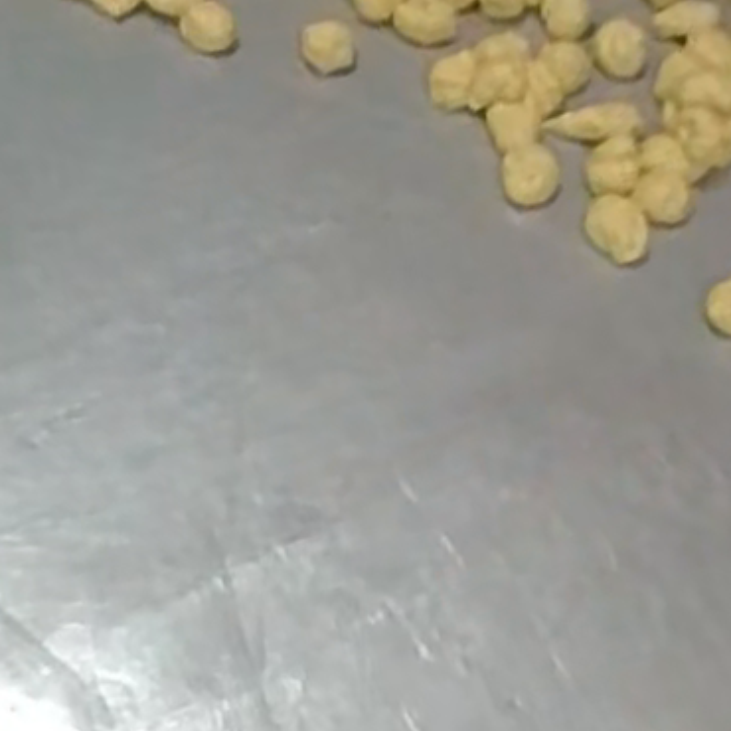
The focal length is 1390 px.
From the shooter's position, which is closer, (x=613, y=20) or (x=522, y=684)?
(x=522, y=684)

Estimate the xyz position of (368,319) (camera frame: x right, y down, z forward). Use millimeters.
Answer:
(2, -23, 705)

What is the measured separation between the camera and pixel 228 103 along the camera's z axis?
78.3 cm

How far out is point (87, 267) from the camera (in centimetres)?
70.3

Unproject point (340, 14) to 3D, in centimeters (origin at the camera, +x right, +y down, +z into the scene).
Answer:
(-1.5, -21.0, 83.9)

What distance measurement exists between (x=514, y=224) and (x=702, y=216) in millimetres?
103

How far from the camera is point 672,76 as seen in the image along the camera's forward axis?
80.5 cm

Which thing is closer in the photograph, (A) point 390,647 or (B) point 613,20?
(A) point 390,647

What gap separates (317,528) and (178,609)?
73 mm

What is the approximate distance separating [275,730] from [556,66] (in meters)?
0.424

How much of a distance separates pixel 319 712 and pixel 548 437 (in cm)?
17.5

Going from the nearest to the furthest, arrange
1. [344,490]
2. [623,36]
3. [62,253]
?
1. [344,490]
2. [62,253]
3. [623,36]

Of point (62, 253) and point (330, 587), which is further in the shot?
point (62, 253)

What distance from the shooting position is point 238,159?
759mm

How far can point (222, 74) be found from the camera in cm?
79.8

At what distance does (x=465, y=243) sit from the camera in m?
0.732

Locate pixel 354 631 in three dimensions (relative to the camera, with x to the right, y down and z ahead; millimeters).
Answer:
(-5, 115, 599)

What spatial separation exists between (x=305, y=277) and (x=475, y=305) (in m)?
0.089

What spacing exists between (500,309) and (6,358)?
0.245m

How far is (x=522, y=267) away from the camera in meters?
0.724

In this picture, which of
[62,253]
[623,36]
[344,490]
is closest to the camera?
[344,490]

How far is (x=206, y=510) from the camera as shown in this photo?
628 mm

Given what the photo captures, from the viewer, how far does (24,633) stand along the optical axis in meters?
0.586
